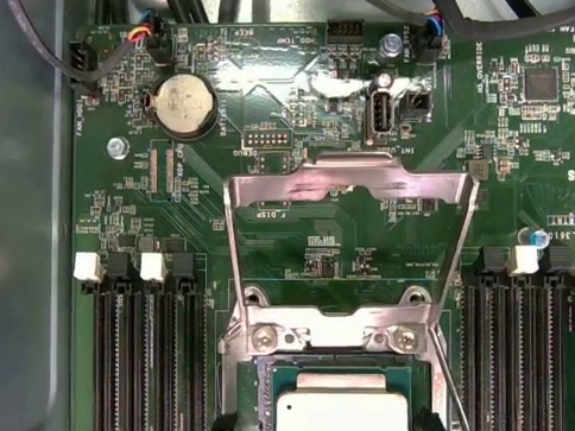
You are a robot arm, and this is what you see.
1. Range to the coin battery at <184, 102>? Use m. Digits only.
0.159
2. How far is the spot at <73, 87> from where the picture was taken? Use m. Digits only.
0.161
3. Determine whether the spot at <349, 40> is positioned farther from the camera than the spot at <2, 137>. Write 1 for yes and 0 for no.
1
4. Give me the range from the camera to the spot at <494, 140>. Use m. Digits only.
0.162
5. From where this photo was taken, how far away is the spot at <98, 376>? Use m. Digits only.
0.157
